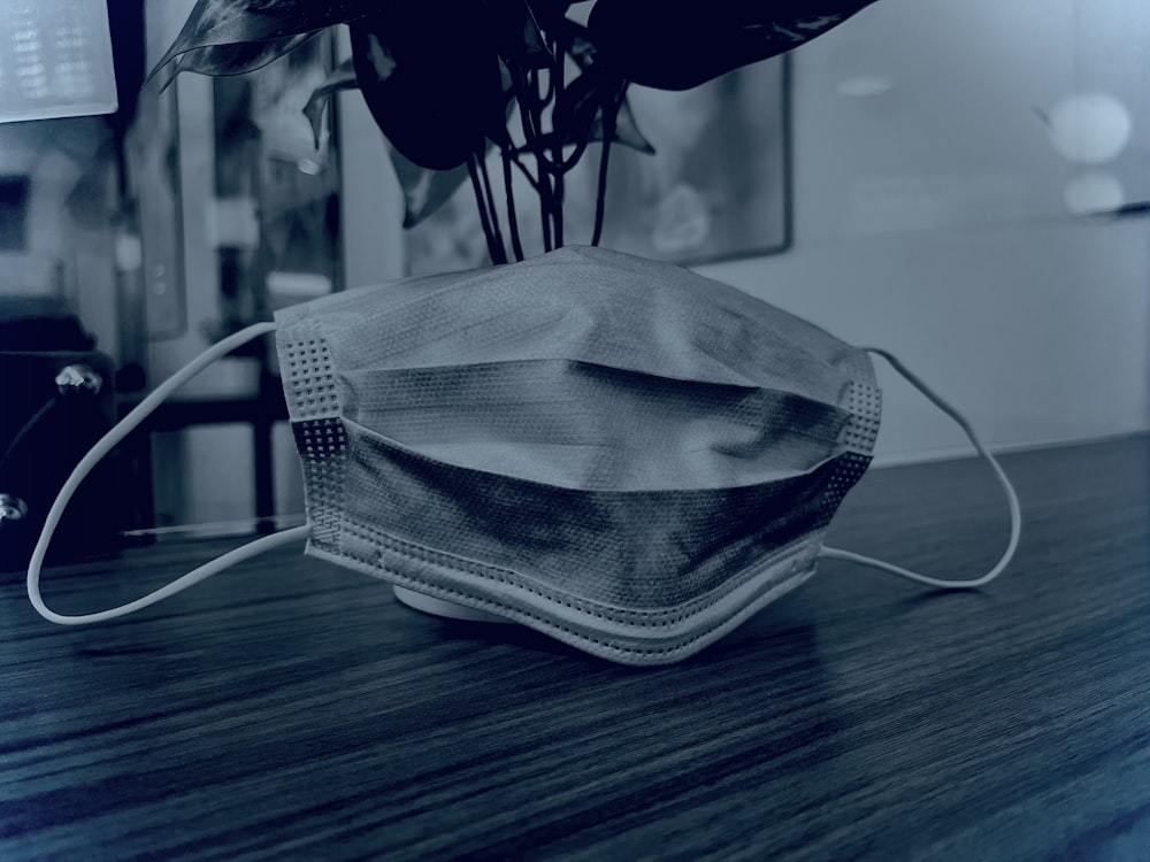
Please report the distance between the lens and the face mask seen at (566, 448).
29.9 cm
